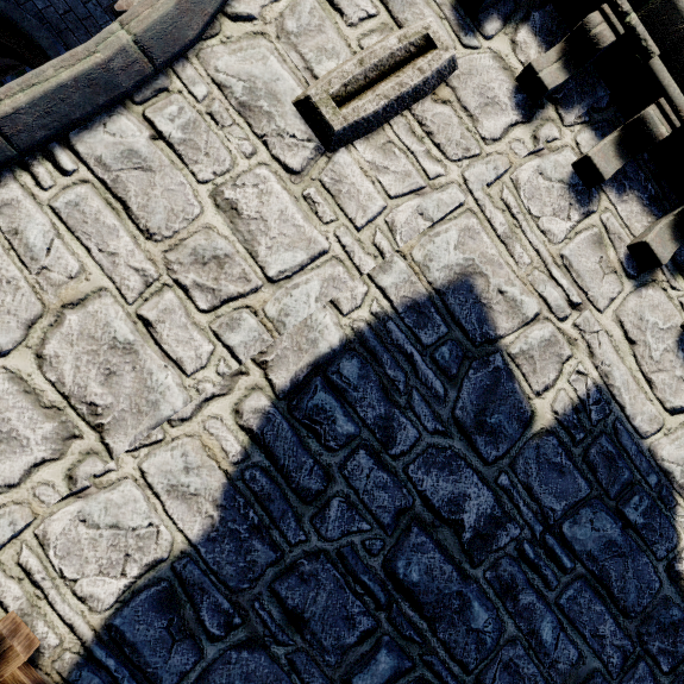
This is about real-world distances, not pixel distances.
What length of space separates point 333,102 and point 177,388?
8.88 ft

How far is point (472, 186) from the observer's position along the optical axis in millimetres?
3538

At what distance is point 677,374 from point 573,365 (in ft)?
3.93

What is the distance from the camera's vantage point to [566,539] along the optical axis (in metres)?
3.59

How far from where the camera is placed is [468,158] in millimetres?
3541

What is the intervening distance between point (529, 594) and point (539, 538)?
1.66 feet

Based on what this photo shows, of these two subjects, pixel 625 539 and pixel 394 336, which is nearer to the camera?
pixel 394 336

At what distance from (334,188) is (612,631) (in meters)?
4.88

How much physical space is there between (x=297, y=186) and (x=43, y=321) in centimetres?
227

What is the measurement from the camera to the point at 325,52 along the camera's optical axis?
11.0ft

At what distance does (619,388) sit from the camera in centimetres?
375

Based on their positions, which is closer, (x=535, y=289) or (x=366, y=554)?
(x=366, y=554)

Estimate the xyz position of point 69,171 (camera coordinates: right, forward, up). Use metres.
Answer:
(-2.13, 2.99, 1.33)

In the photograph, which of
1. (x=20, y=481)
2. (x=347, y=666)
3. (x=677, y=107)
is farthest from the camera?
(x=677, y=107)

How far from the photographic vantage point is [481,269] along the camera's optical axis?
11.7 ft

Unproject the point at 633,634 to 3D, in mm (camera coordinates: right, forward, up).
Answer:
(2804, 3669, -2812)

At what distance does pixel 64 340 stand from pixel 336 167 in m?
2.61

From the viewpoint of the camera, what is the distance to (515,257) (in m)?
3.62

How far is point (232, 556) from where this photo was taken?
3.11 m

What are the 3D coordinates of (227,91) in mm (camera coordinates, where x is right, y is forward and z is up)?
(-965, 3205, 2125)

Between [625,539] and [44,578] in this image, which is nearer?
[44,578]

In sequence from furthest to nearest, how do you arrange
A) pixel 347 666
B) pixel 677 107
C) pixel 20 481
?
pixel 677 107 > pixel 347 666 > pixel 20 481

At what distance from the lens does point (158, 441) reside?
120 inches
